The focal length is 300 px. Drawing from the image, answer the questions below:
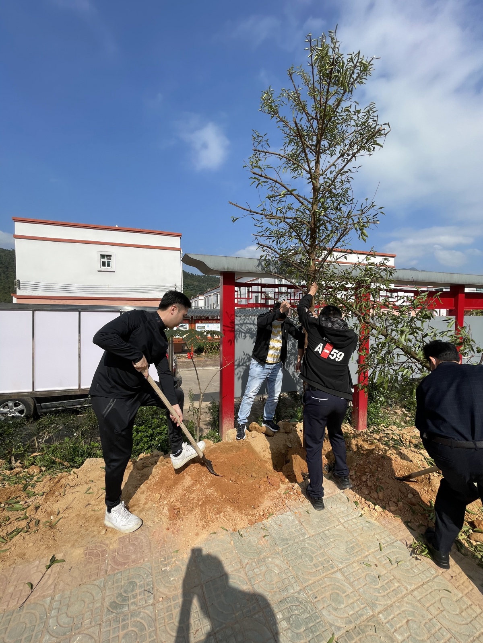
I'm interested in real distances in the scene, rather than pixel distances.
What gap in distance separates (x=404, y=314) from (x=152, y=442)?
128 inches

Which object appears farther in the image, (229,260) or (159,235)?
(159,235)

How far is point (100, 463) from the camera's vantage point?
10.6 ft

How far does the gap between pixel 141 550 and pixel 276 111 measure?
4472 millimetres

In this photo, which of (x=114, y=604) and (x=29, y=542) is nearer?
(x=114, y=604)

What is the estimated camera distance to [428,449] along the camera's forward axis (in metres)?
2.08

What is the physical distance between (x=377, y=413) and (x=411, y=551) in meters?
3.34

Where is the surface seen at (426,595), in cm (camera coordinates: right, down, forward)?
(115, 171, 185)

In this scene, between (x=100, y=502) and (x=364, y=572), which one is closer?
(x=364, y=572)

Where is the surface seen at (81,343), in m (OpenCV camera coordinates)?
(-3.24, 0.45, 5.98)

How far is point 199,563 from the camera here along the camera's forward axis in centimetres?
205

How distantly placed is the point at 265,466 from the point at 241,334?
1875mm

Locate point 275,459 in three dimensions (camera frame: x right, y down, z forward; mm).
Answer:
(417, 1674, 3584)

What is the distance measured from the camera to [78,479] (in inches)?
117

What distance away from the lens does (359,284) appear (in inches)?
149

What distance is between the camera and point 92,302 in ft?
58.5

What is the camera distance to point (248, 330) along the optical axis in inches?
177

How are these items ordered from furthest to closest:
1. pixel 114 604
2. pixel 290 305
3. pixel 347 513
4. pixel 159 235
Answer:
pixel 159 235
pixel 290 305
pixel 347 513
pixel 114 604

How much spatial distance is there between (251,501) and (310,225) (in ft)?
9.49

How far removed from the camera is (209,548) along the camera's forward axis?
2.18m

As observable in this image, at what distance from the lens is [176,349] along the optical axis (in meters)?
20.5

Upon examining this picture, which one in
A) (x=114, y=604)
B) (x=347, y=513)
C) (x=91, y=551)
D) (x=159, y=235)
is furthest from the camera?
(x=159, y=235)

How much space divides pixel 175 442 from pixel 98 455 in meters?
1.60
